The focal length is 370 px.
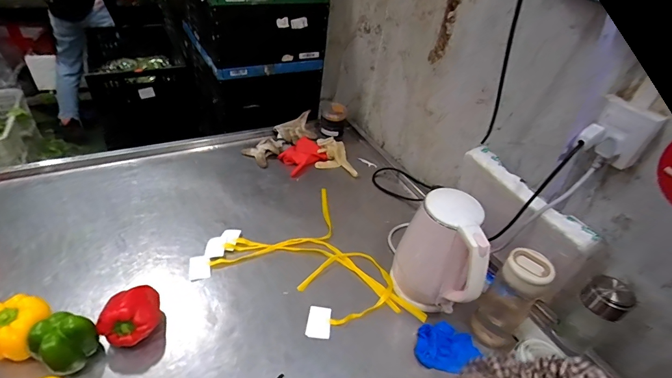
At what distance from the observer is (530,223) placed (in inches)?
25.10

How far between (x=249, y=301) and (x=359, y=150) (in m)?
0.600

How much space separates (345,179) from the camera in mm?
1034

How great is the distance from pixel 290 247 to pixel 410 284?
27.3 cm

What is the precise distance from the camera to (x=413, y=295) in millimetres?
737

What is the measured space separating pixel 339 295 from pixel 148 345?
1.156 ft

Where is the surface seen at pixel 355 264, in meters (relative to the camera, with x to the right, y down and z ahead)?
(0.042, 0.163, 0.802)

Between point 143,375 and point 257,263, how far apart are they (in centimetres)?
27.3

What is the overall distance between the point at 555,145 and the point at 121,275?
0.877 meters

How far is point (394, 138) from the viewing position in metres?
1.087

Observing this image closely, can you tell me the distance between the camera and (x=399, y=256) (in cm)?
72.9

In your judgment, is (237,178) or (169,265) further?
(237,178)

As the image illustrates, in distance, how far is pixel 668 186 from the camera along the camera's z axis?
1.794 feet

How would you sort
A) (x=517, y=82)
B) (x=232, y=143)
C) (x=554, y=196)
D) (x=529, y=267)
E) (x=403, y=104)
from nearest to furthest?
(x=529, y=267) → (x=554, y=196) → (x=517, y=82) → (x=403, y=104) → (x=232, y=143)

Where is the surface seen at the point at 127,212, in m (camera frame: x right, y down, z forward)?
(-0.490, 0.056, 0.866)

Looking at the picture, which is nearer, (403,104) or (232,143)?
(403,104)

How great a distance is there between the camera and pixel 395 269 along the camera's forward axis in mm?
748

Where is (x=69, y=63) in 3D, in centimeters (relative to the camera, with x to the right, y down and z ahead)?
(-151.9, -71.6, 209.7)

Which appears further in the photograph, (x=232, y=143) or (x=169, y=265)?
(x=232, y=143)

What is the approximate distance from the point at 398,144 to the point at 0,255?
95.9 cm

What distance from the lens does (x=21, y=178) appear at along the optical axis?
0.909 metres

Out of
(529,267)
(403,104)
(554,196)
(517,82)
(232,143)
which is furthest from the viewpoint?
(232,143)

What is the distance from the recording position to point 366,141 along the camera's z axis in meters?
1.168
